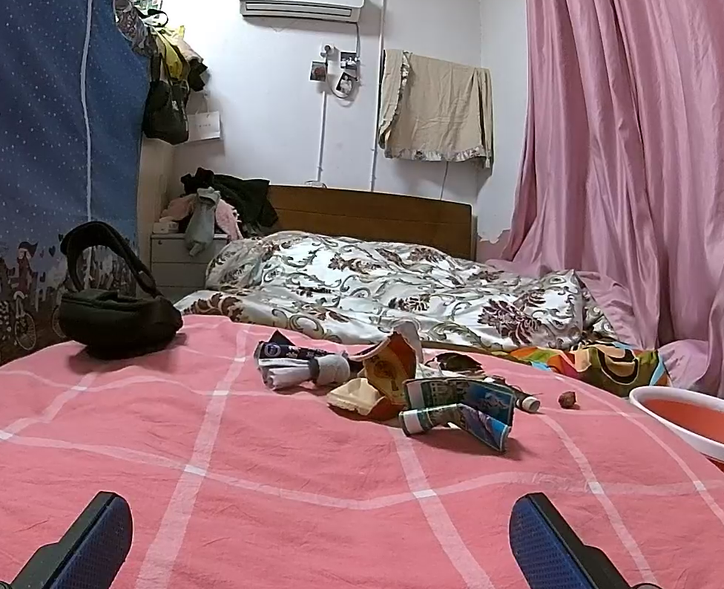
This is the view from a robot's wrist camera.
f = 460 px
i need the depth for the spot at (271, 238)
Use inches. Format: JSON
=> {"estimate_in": 81}
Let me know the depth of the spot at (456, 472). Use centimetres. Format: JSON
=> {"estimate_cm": 21}
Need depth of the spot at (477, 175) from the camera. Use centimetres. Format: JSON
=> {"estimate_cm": 293}
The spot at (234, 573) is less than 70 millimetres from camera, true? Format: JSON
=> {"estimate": false}
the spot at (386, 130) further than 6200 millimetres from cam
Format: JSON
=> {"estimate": false}
